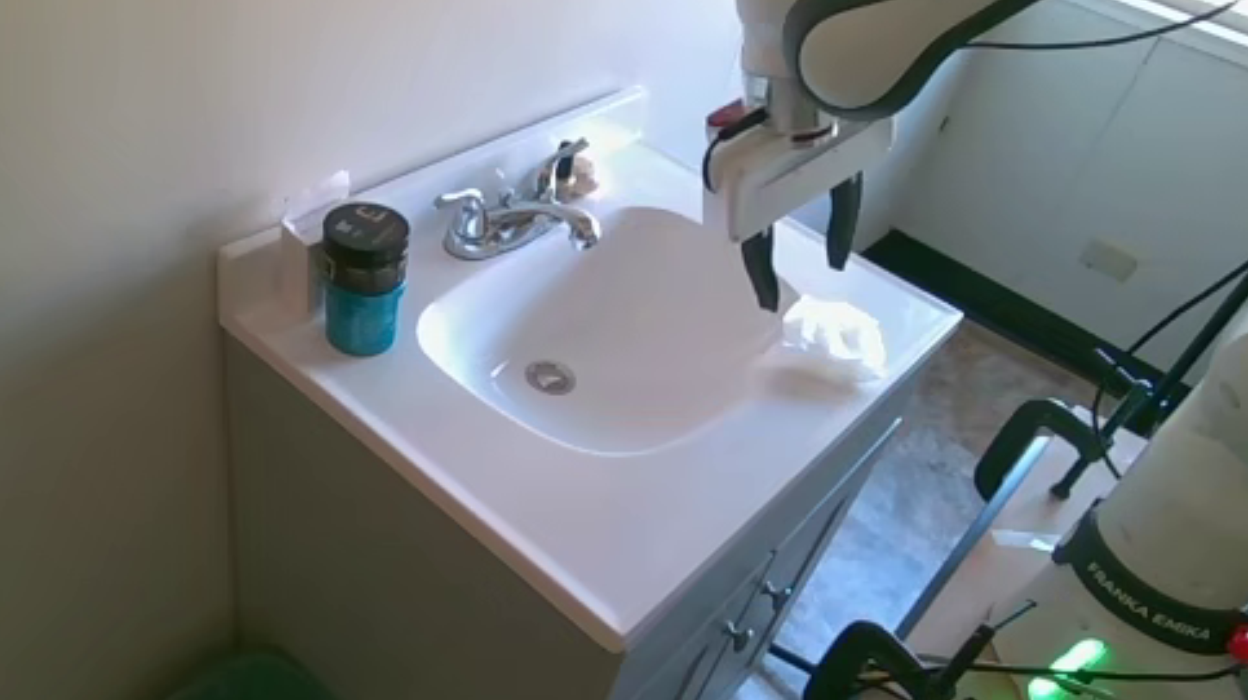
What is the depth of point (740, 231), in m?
0.830
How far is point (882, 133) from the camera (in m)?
0.869
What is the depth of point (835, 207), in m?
0.908
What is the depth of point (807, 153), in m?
0.836
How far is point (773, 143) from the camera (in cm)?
80.8
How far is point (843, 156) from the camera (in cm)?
85.6
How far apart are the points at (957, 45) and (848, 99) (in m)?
0.070
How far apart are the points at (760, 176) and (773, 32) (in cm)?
11.4
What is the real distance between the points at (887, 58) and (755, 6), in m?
0.149
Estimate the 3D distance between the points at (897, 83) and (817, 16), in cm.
6.6
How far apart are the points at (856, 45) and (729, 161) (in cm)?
17.1
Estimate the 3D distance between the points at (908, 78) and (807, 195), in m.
0.216
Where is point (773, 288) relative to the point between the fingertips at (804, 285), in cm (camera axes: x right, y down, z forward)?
-4.0, 0.6, -3.8
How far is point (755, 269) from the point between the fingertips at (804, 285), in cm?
7.1
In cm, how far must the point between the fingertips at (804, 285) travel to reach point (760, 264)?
7.9
